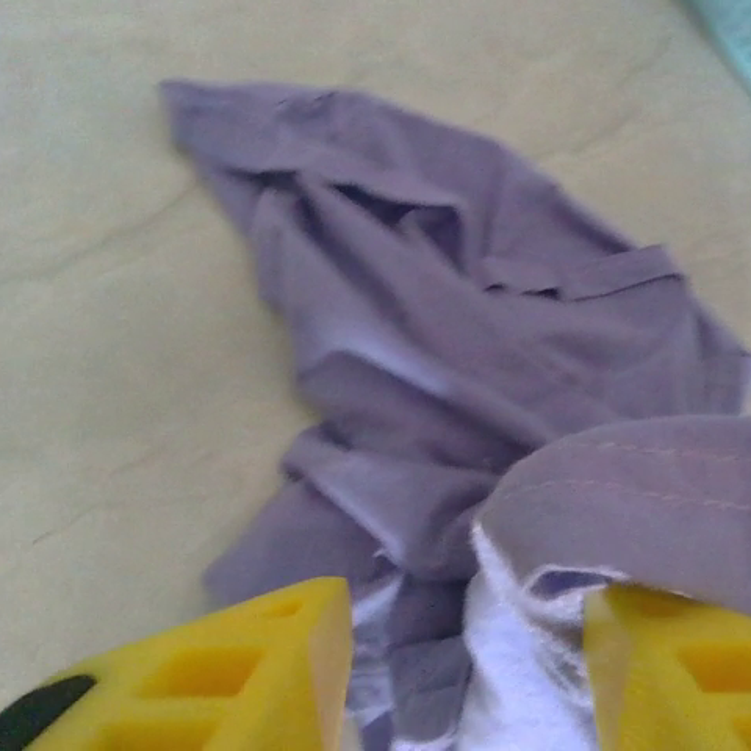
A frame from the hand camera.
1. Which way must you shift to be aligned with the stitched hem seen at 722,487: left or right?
Right.
